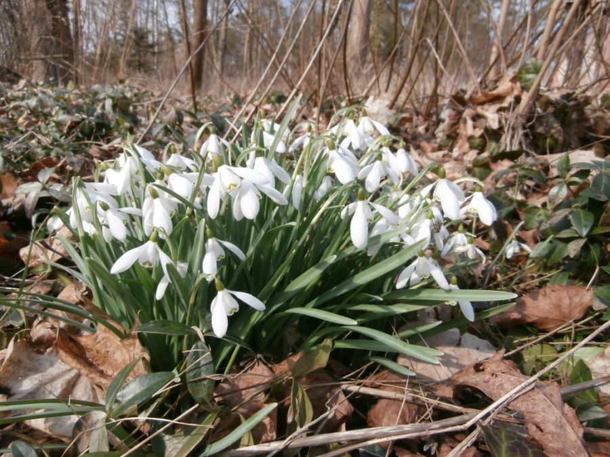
Prompt: how far away is the white three-petal bloom near (141, 257) from the camera in this shot
[A] 135 millimetres [B] 645 millimetres [C] 295 millimetres
Response: C

Prompt: Looking at this photo, what's the depth of the clump of snowdrops?
[A] 355 millimetres [B] 1339 millimetres [C] 690 millimetres
Response: A

Prompt: Let me know the depth of the snowdrop flower near (232, 185).
[A] 136 millimetres [B] 1370 millimetres [C] 634 millimetres [D] 293 millimetres
Response: D

Prompt: how much further back is point (581, 294) compared to point (358, 386)
[A] 185 millimetres [B] 89 millimetres
Response: B

Prompt: Find the distance between the green pointed leaf near (399, 344) and the camera.
[A] 185 millimetres [B] 308 millimetres
Response: B

Prompt: How far do you reckon the snowdrop flower near (232, 185) is from the drooping white flower near (364, 218)?
[A] 75 millimetres [B] 135 millimetres
Response: A

